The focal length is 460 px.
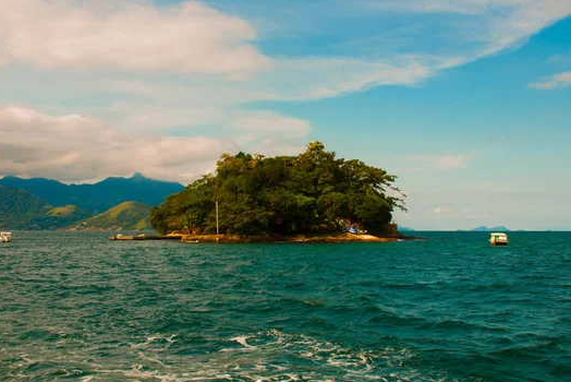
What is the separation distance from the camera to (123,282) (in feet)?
110

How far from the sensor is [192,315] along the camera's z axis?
20.7 m

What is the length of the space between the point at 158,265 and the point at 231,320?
2905 cm

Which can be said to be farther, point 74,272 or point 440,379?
point 74,272

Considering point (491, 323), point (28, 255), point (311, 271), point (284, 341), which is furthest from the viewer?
point (28, 255)

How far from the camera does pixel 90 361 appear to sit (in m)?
13.9

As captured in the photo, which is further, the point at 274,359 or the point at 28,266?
the point at 28,266

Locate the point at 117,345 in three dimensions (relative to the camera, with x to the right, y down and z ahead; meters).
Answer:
(-5.82, 5.33, 15.81)

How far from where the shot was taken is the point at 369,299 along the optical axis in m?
24.8

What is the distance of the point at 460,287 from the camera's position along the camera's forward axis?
30.8 meters

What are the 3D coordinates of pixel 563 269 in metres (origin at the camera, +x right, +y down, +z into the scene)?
(26.32, 7.39, 43.84)

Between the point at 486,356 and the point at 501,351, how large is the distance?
807 mm

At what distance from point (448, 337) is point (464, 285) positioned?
1620 centimetres

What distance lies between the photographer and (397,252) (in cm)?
6734

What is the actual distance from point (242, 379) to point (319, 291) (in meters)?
15.8

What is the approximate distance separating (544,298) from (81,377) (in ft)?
80.0

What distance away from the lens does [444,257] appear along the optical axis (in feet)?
201

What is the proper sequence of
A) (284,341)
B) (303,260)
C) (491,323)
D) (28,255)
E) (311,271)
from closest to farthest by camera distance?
(284,341) < (491,323) < (311,271) < (303,260) < (28,255)

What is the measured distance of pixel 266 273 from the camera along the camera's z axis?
3837 cm

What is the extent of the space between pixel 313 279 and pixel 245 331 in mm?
16297

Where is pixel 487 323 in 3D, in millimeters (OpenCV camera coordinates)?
(8514, 5587, 19511)

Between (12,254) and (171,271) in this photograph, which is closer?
(171,271)

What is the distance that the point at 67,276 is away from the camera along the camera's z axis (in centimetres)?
3748
